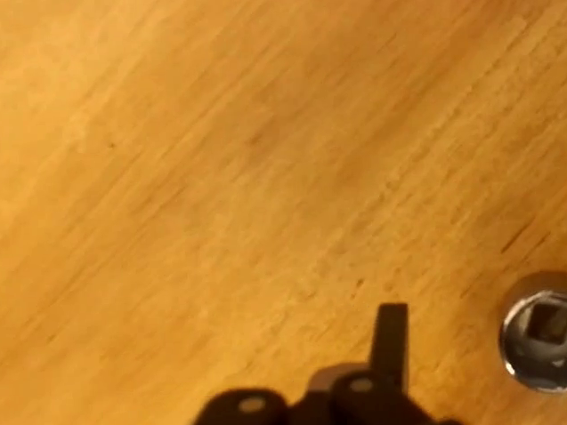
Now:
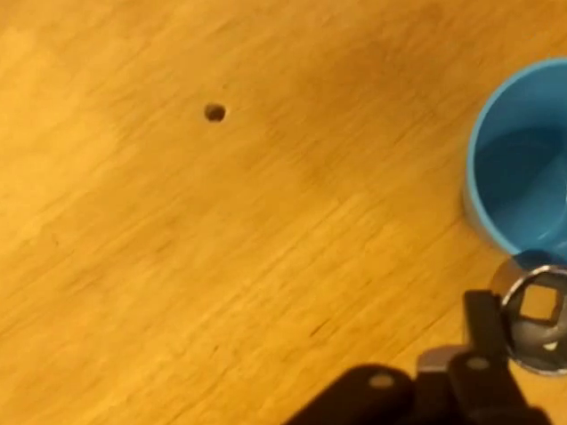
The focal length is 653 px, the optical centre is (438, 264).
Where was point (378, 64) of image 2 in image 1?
out of view
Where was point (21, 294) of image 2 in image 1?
[83, 227]
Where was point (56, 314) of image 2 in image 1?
[132, 251]
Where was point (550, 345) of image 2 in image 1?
moved
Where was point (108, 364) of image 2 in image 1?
[213, 318]
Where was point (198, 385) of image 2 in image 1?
[342, 339]
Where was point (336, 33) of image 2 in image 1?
out of view
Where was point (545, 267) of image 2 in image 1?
moved
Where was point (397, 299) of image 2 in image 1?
out of view
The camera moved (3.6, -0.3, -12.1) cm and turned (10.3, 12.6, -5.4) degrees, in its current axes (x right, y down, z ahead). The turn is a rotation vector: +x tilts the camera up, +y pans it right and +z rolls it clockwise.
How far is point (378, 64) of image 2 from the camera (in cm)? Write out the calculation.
Same point in image 1: out of view, so can't triangulate
Estimated depth ≈ 31.4 cm
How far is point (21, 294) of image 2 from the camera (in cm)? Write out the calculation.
Same point in image 1: (83, 227)
Lens distortion: small
With the camera's turn undone = (83, 227) rotated by (-10.3, -12.6, 5.4) degrees = (-133, 302)
Disparity in x = -133 − 21 = -154 px
Pixels from centre = -133 − 438 = -571 px
Depth = (focal length × move right − pixels from centre × move ahead) / disparity = (653 × 3.6 − (-571) × (-12.1)) / (-154) = (2350.8 − 6909.1) / (-154) = -4558.3 / (-154) = 29.6 cm
